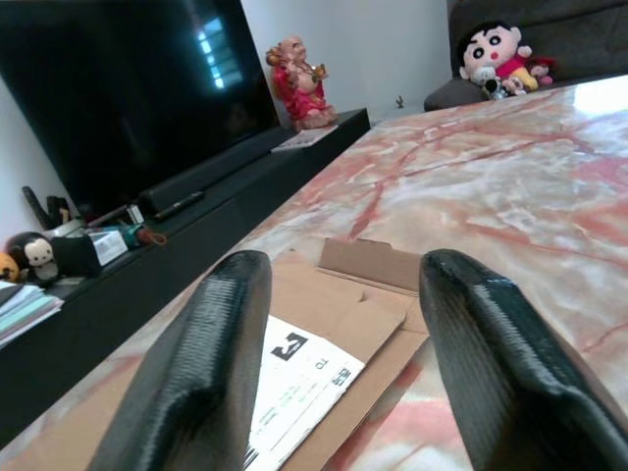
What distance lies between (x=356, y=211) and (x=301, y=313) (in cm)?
18.5

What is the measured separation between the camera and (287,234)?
0.450m

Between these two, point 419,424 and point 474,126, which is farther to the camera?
point 474,126

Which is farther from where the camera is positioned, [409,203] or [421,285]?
[409,203]

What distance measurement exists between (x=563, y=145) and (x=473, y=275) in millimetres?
459

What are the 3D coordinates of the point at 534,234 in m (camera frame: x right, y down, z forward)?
(0.170, -0.001, 0.307)

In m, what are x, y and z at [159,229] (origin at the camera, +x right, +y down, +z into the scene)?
(-0.451, -0.017, 1.122)

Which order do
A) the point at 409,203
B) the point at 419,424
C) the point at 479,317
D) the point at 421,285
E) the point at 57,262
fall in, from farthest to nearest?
the point at 57,262 > the point at 409,203 > the point at 419,424 > the point at 421,285 > the point at 479,317

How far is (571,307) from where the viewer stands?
230 mm

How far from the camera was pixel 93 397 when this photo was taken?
0.940 ft

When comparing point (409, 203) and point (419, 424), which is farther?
point (409, 203)

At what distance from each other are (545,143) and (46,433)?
555 millimetres

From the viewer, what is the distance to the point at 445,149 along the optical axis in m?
0.554

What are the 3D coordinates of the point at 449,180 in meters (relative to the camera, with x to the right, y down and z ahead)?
(0.152, -0.063, 0.454)

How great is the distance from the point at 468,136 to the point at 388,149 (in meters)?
0.125

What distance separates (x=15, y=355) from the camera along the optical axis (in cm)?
78.6

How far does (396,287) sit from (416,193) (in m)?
0.183

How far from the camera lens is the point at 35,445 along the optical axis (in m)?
0.259

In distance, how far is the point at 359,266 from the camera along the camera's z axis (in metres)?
0.322

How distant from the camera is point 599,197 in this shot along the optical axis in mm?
328

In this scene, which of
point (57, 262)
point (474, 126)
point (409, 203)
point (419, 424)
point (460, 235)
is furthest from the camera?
point (57, 262)

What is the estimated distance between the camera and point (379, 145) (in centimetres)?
67.7
